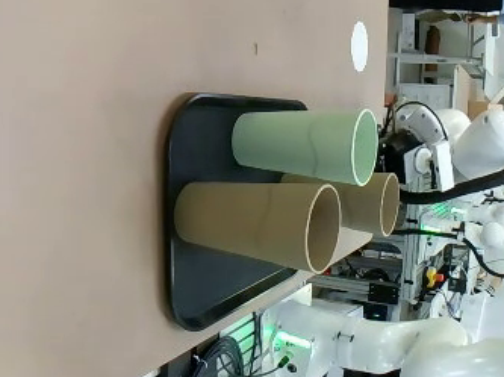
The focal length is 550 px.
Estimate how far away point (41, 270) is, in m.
0.403
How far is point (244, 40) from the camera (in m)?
0.636
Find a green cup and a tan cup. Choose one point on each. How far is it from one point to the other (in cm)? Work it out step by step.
Green cup: at (327, 146), depth ≈ 58.4 cm
Tan cup: at (280, 224), depth ≈ 50.0 cm
Difference in the image plane ≈ 9.7 cm
Depth difference = 58.4 − 50.0 = 8.4 cm
Total distance = √(difference in the image plane² + depth difference²) = √(9.7² + 8.4²) = 12.8 cm
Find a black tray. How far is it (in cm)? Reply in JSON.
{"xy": [211, 282], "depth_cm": 64.1}
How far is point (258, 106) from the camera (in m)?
0.676
